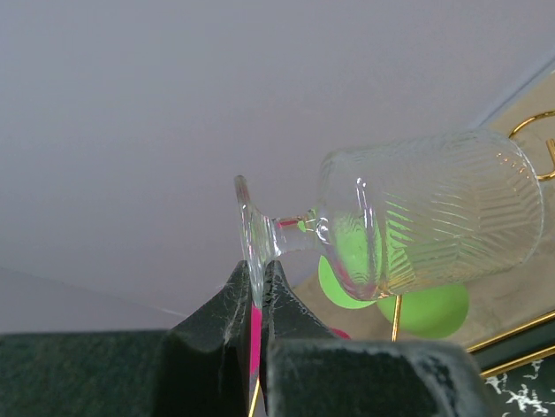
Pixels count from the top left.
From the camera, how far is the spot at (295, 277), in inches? Looks like 28.4 inches.
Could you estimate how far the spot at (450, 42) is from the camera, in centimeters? It's roughly 48.4 centimeters from the lens.
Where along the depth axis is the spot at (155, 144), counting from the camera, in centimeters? I'd say 46.5 centimeters.
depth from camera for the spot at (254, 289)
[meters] Roughly 0.111 meters.
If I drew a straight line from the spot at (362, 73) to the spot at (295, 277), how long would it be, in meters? ~0.421 meters
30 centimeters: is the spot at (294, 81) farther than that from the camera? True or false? true
